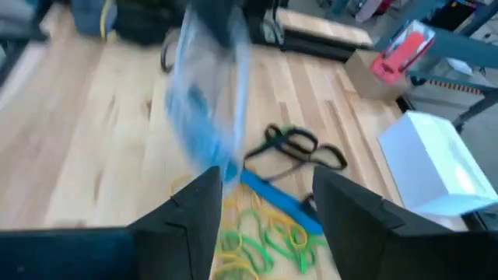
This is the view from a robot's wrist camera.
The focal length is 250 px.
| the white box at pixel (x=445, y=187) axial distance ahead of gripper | 21.8 cm. |
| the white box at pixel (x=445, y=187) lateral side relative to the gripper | Right. |
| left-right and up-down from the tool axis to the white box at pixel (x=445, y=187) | 27.2 cm to the right and 13.7 cm down. |
